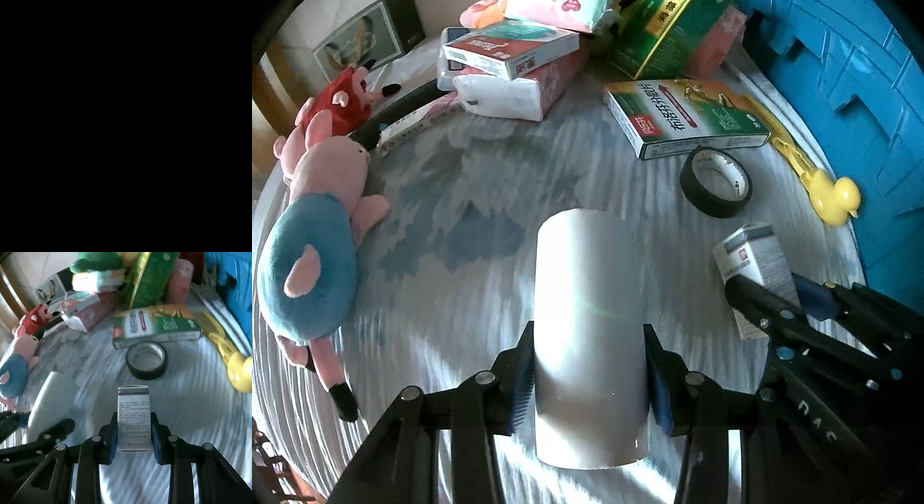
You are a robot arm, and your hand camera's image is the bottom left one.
How wide is the small white box at (x=133, y=418) from the gripper's point of view in millimeters? Roughly is fine.
29
How far does the small white box at (x=133, y=418) sit from the table at (x=195, y=407) in millimeters? Roughly is fine.
78
